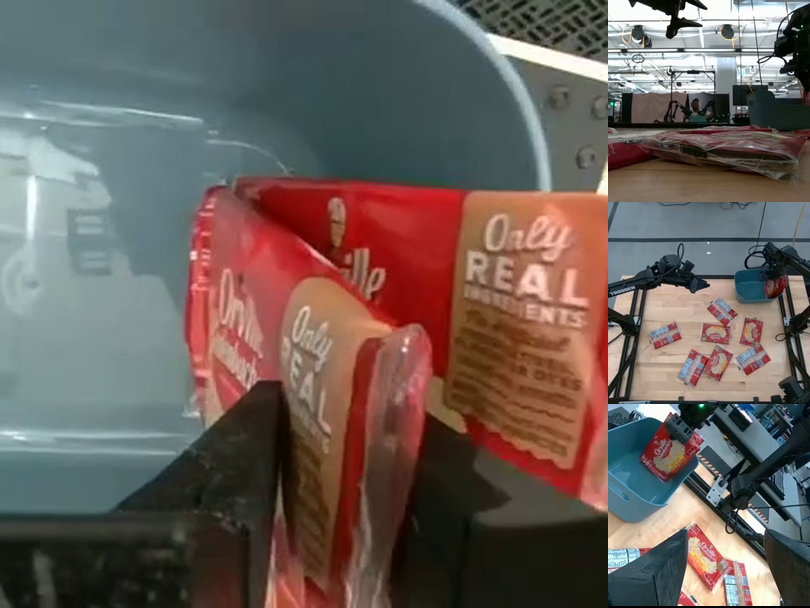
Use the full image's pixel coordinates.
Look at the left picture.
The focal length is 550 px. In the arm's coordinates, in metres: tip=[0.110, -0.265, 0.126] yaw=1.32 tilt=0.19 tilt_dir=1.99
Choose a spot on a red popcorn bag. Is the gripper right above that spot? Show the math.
Red popcorn bag: pixel (333, 421)
Spot straight below the gripper: (311, 400)
Error right in the image ≈ -0.004 m
Error up in the image ≈ 0.009 m (as if seen from straight overhead; perspective puts the point's pixel below the landing spot)
Image right, in the arm's axes = (cos(yaw), sin(yaw)) = (cos(1.32), sin(1.32)) = (0.248, 0.969)
Image up, in the arm's axes = (-sin(yaw), cos(yaw)) = (-0.969, 0.248)
Move = error right * image right + error up * image up = -0.004 * (0.248, 0.969) + 0.009 * (-0.969, 0.248) = (-0.010, -0.002) m
Target = tip + move = (0.110, -0.265) + (-0.010, -0.002) = (0.100, -0.267) m
Length of the move = sqrt((-0.010)^2 + (-0.002)^2) = 0.010 m
Lined up (within 0.02 m)? 0.010 < 0.02, so yes
